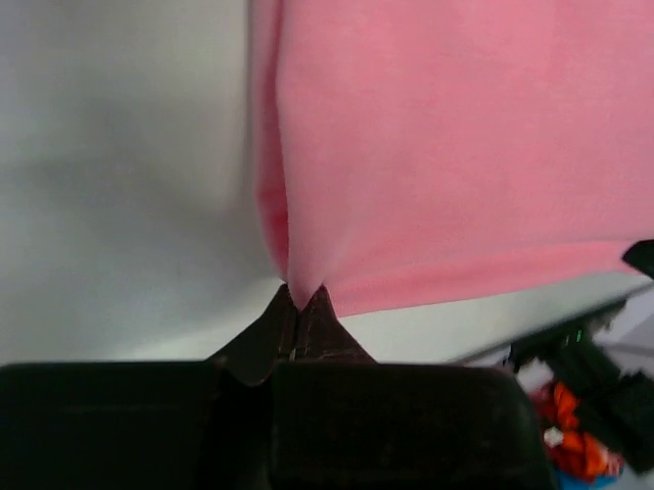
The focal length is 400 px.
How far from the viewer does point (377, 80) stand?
0.400ft

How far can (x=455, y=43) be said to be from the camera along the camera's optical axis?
12.4 centimetres

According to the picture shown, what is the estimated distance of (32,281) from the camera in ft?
0.406

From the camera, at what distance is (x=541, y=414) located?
0.740m

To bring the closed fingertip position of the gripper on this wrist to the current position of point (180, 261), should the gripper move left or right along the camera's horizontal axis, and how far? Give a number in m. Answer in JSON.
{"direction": "left", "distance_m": 0.044}

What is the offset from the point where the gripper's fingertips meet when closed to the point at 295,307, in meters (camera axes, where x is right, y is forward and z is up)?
(-0.002, -0.031, -0.001)

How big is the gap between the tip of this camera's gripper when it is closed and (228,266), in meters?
0.032

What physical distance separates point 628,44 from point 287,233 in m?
0.143

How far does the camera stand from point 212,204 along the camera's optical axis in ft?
0.430

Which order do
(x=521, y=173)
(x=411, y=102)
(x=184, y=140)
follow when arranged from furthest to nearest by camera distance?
(x=521, y=173) → (x=411, y=102) → (x=184, y=140)

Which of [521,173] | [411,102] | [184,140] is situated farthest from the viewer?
[521,173]

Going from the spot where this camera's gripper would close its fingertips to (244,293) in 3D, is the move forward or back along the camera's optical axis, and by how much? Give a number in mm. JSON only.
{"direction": "forward", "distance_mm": 22}

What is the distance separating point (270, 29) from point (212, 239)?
0.071 metres

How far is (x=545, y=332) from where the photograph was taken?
1.448 ft

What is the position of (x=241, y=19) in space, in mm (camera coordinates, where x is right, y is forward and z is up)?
(-19, 96, 55)

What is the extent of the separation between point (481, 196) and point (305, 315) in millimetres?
100

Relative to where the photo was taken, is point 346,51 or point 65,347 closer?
point 346,51

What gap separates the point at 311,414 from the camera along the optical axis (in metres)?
0.032

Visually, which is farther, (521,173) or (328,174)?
(521,173)

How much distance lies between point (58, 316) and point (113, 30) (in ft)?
0.328

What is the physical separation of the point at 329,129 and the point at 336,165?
0.014 meters

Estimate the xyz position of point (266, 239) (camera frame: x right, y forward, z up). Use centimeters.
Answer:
(-2.0, 15.3, 0.4)

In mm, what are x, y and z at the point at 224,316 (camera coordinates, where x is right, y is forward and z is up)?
(-42, 178, -30)

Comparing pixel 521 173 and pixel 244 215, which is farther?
pixel 521 173

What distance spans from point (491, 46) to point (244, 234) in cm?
10.4

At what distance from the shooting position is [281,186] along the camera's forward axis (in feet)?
0.443

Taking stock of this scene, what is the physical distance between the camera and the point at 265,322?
0.105 m
